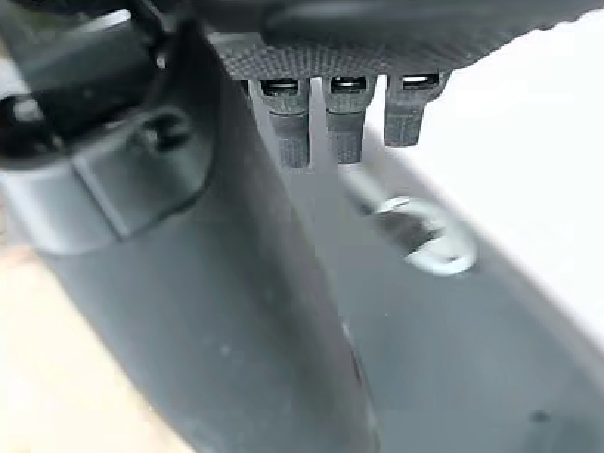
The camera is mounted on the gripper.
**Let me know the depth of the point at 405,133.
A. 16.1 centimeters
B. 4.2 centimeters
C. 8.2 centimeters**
A. 16.1 centimeters

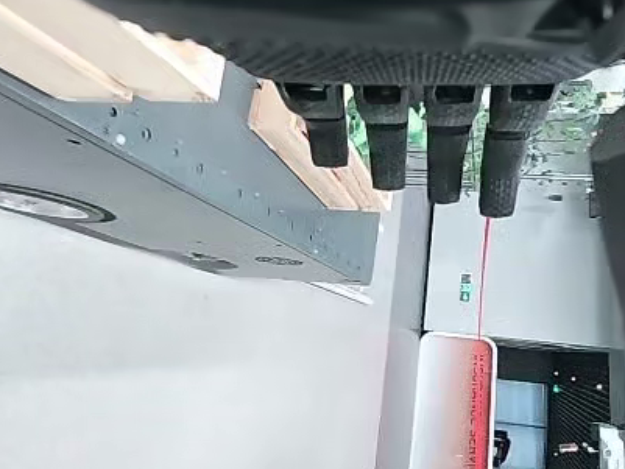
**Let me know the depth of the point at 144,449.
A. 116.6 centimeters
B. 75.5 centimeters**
A. 116.6 centimeters

